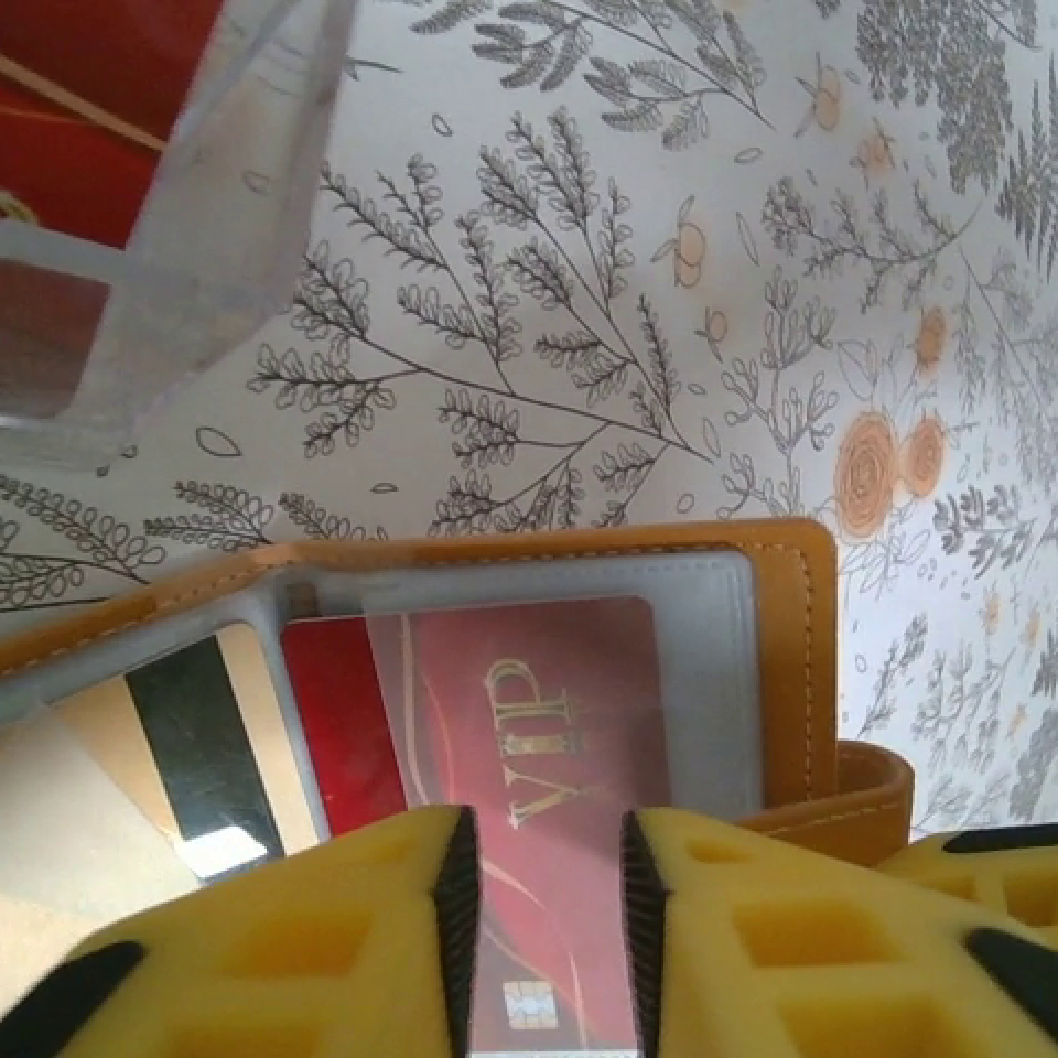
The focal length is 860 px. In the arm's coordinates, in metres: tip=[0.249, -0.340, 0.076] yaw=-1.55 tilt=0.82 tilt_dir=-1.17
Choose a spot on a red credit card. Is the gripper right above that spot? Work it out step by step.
Red credit card: at (532, 715)
Where the gripper would land: (338, 732)
Gap right in the image ~ 0.019 m
Gap up in the image ~ 0.003 m
Image right, in the arm's axes = (cos(yaw), sin(yaw)) = (cos(-1.55), sin(-1.55)) = (0.021, -1.000)
Image up, in the arm's axes = (-sin(yaw), cos(yaw)) = (1.000, 0.021)
Move = gap right * image right + gap up * image up = 0.019 * (0.021, -1.000) + 0.003 * (1.000, 0.021) = (0.003, -0.019) m
Goal = tip + move = (0.249, -0.340) + (0.003, -0.019) = (0.252, -0.359) m
Length of the move = sqrt(0.003**2 + (-0.019)**2) = 0.019 m
Lined up (within 0.02 m)? 0.019 < 0.02, so yes
